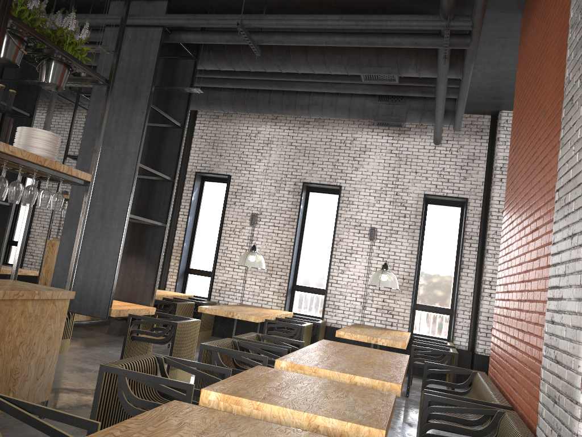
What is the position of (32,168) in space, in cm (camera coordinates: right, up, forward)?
(-193, 29, 377)

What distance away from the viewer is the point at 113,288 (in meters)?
5.81

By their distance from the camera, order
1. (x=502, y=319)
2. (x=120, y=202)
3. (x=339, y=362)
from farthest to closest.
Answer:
1. (x=120, y=202)
2. (x=502, y=319)
3. (x=339, y=362)

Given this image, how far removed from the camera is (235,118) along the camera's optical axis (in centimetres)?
1097

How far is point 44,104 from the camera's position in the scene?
12356 mm

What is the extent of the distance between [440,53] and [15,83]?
6.01 metres

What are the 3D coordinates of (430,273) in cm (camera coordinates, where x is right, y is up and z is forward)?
(268, -125, 969)

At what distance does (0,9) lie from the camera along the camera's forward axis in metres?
3.29

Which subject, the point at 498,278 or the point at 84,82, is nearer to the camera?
the point at 84,82

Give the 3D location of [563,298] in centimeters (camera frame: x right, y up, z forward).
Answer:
(151, -50, 278)

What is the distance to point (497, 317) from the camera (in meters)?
5.43

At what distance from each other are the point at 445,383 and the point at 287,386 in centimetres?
299

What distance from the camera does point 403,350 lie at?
9.26 meters

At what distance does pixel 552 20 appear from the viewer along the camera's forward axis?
13.7 ft

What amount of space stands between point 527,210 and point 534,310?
3.44 ft

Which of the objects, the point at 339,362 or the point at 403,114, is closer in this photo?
the point at 339,362

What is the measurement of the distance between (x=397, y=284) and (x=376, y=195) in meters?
2.35

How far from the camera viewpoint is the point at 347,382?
12.7 ft

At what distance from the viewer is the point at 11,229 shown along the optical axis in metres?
12.3

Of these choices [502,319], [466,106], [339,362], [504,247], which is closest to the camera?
[339,362]

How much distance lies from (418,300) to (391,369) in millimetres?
5424

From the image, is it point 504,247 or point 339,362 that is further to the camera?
point 504,247

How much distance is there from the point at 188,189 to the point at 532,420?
876 centimetres
